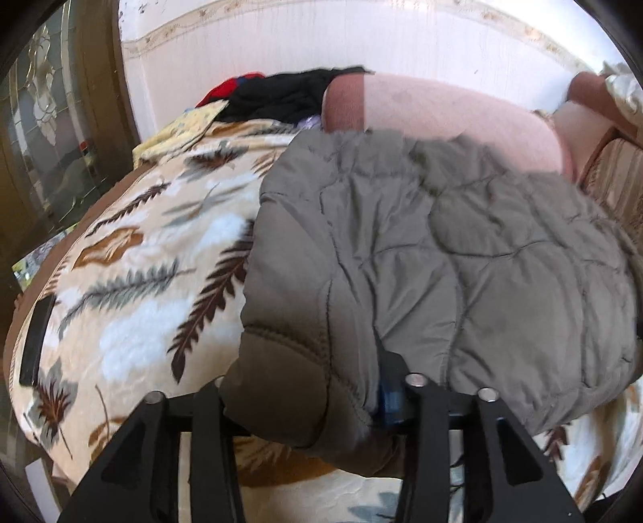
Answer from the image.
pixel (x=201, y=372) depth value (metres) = 0.181
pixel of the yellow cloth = (x=176, y=133)
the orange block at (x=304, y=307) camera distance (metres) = not in the image
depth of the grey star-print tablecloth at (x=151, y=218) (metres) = no grey star-print tablecloth in this image
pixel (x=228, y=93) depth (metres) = 0.621
